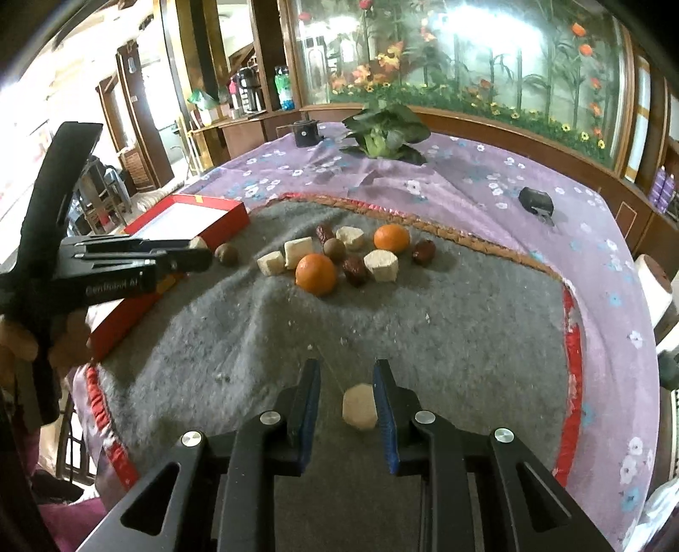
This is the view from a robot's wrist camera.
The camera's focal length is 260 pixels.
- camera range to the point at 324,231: 11 in
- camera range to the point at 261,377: 7 in
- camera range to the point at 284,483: 5 in
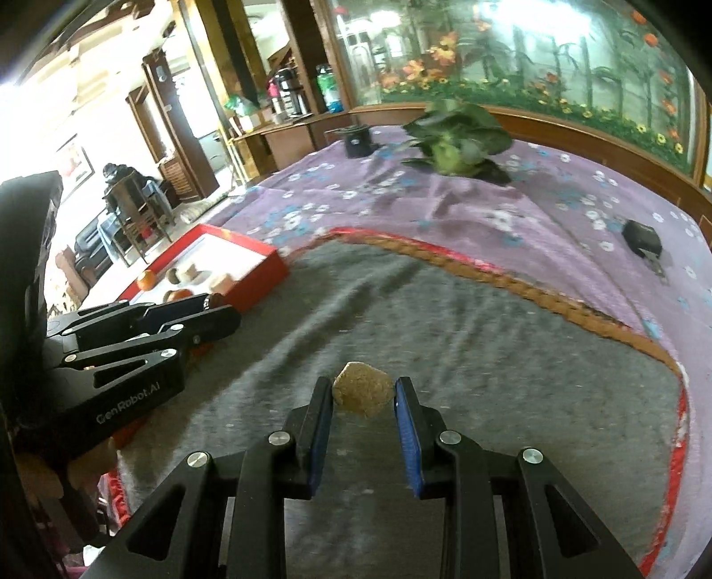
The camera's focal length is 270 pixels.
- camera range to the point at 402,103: 42 in
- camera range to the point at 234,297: 9 in
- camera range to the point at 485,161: 13 in
